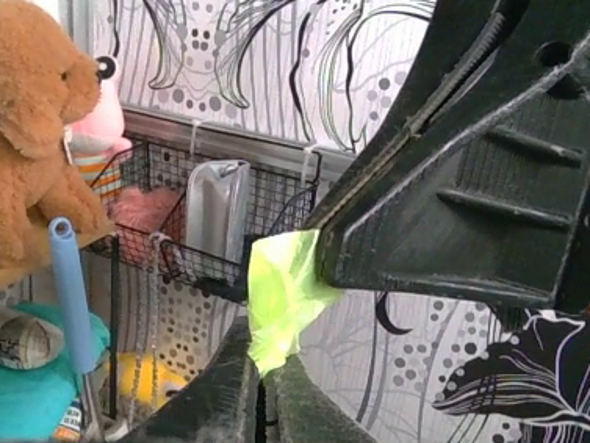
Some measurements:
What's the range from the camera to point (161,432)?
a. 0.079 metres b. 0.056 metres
a.
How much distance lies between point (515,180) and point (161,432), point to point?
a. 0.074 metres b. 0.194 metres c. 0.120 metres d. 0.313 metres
c.
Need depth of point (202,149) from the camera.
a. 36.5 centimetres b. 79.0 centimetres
b.
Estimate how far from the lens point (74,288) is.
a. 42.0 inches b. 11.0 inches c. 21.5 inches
c.
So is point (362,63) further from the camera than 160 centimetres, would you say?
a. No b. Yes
a.
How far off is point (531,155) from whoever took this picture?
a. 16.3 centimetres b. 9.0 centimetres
a.
